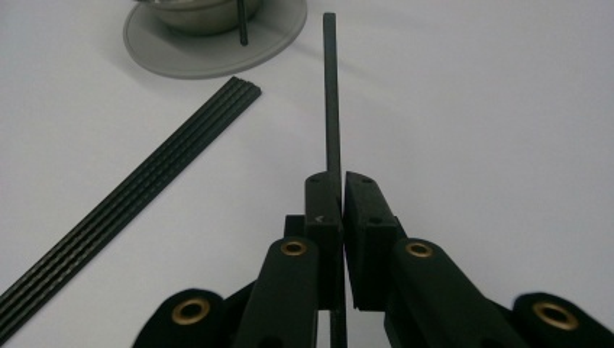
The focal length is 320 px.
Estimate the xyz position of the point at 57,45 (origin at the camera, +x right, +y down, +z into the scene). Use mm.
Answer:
(-216, -111, 270)

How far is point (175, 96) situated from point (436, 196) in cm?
18.9

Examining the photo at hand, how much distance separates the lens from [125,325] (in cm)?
15.2

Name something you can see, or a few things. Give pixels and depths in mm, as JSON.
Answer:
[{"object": "single thin black rod", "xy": [330, 94], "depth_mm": 124}]

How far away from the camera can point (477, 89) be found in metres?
0.216

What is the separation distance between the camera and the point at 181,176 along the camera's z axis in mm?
193

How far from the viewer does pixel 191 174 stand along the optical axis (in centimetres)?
19.3

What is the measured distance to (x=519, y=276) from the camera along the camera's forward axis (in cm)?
15.3

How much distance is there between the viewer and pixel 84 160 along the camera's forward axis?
204 millimetres

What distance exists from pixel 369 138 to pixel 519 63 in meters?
0.131

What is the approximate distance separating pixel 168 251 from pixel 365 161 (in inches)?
4.82

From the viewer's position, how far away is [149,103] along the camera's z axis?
8.92 inches

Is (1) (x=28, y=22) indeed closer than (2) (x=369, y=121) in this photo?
No

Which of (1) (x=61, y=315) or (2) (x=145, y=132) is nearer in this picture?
(1) (x=61, y=315)

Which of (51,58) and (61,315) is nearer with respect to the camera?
(61,315)

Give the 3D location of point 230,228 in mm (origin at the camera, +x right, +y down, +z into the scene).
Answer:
(-42, 30, 174)

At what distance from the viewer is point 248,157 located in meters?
0.197

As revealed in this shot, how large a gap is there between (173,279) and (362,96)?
6.41 inches
